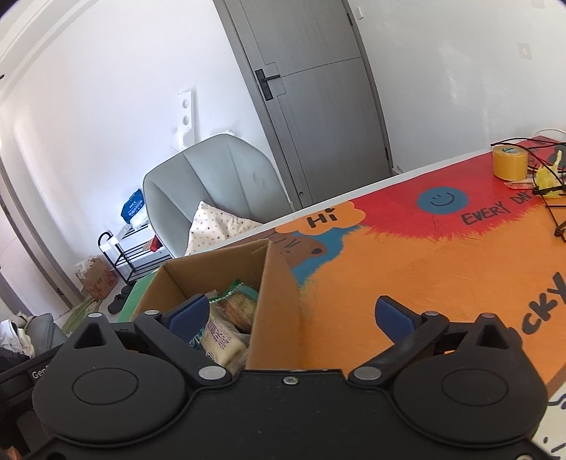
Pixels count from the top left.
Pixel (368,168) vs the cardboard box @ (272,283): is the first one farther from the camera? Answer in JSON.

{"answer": true}

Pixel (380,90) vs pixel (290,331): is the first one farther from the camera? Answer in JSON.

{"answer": true}

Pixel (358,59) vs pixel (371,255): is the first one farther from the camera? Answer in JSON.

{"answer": true}

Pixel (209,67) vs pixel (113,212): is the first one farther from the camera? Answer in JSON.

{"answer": false}

